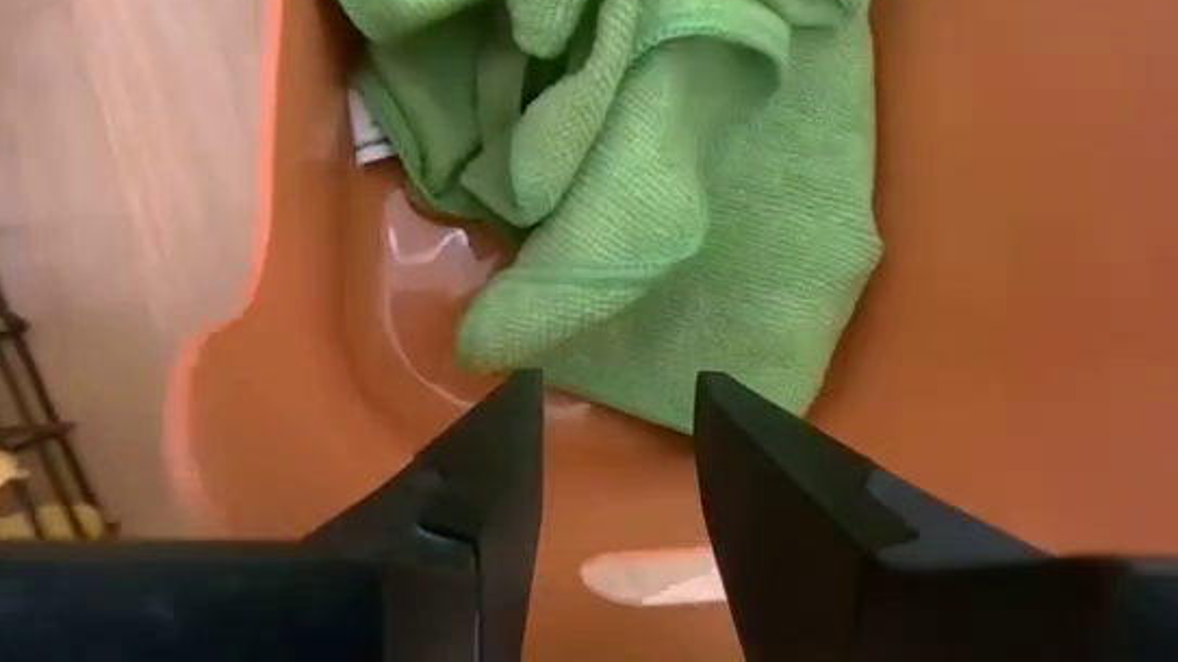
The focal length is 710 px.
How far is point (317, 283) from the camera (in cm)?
16.3
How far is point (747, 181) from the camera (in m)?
0.190
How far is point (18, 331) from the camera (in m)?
0.182
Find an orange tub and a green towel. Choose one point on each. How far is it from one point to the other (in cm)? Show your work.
Orange tub: pixel (1111, 142), depth: about 15.5 cm
Green towel: pixel (615, 79), depth: about 14.9 cm
Offset in the image plane: about 11.1 cm
Depth offset = 15.5 - 14.9 = 0.6 cm
Straight-line distance = sqrt(offset in the image plane^2 + depth offset^2) = sqrt(11.1^2 + 0.6^2) = 11.1 cm
